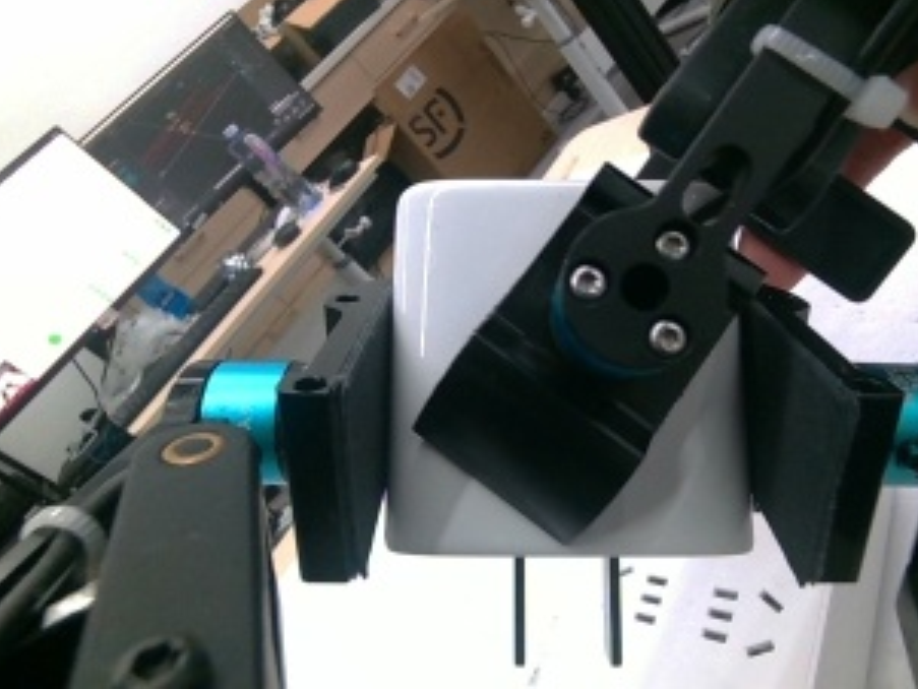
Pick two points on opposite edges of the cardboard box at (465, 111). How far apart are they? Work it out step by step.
Real span ~ 57.9 cm
Opposite edges: (397, 163), (509, 79)
Apparent span = sqrt((509 - 397)**2 + (163 - 79)**2) = 140 px
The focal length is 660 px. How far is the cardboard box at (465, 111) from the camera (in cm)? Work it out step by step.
Distance = focal length * real span / apparent span = 660 * 57.9 / 140 = 273.0 cm
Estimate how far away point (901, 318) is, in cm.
26.2
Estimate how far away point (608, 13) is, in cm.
130.1
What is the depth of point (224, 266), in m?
1.669
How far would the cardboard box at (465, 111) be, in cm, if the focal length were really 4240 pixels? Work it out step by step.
Distance = focal length * real span / apparent span = 4240 * 57.9 / 140 = 1753.5 cm
